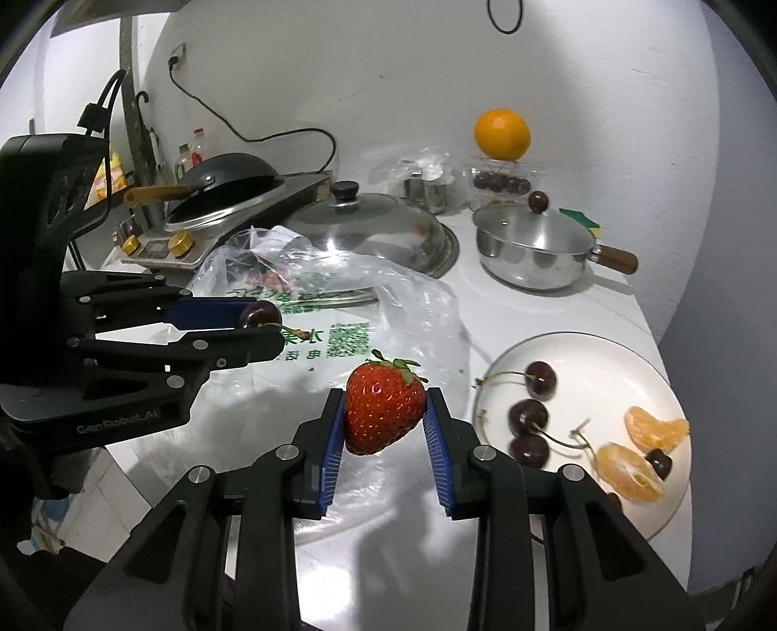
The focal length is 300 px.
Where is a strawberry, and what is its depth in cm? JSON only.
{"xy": [384, 393], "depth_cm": 10.5}
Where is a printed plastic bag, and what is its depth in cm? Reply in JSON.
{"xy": [357, 303], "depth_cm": 33.8}
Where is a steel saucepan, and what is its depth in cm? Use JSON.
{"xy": [535, 248], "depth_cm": 28.9}
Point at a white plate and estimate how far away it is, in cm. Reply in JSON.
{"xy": [602, 377], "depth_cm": 20.5}
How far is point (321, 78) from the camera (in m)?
0.531
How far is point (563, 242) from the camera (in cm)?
33.5
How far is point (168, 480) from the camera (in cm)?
16.4
